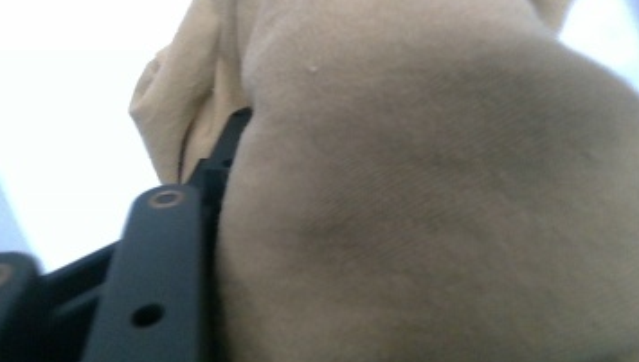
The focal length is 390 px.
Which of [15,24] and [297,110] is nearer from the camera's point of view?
[297,110]

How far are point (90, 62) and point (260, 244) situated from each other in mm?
91

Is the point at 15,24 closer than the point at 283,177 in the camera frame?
No

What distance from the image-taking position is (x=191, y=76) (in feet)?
0.349

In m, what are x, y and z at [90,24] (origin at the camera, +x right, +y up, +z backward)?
(-0.069, 0.047, -0.117)

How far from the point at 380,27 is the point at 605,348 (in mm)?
57

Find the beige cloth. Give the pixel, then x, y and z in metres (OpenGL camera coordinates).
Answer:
(445, 193), at (0.019, -0.002, -0.058)

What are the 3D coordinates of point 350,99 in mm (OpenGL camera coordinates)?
(5, 13, -63)

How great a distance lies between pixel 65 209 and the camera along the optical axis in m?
0.118

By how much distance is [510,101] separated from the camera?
0.186 ft

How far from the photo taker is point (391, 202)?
59 mm

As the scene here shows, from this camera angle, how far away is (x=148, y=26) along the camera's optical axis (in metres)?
0.117

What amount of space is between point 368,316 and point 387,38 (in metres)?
0.044

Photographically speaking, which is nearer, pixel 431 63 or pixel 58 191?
pixel 431 63

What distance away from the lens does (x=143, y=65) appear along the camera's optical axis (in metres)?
0.114

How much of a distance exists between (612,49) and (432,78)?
9.6 cm

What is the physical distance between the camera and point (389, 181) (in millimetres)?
60

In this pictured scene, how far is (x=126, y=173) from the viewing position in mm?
117
